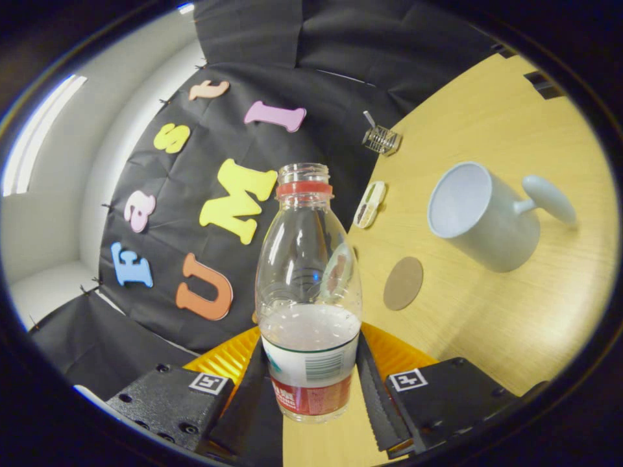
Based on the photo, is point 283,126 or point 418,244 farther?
point 283,126

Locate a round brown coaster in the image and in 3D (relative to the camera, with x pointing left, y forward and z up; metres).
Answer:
[403,283], at (-0.170, 0.356, -0.103)

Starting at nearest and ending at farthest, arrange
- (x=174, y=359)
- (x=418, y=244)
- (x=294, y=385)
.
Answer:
(x=294, y=385) → (x=418, y=244) → (x=174, y=359)

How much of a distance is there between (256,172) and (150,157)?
2.220 ft

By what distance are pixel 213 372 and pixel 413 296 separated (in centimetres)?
32.2

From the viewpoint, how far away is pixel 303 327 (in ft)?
0.310

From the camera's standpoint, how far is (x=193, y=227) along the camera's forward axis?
83.9 cm

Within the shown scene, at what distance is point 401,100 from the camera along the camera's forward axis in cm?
78.4

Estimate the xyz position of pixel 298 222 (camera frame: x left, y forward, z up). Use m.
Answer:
(0.006, 0.104, 0.006)

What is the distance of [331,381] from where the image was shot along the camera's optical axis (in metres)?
0.093

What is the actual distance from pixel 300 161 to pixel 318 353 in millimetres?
828

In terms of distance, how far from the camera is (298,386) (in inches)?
3.62

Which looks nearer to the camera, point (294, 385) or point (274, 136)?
point (294, 385)

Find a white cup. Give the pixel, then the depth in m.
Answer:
(480, 216), 0.123 m

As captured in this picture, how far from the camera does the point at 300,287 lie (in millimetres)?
97

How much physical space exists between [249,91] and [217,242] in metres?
0.885

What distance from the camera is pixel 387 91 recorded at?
77.8cm

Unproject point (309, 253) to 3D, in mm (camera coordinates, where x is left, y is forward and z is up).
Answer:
(1, 100, -11)

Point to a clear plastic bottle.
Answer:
[309,292]

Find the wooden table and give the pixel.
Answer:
[491,325]

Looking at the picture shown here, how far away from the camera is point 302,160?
0.812 meters
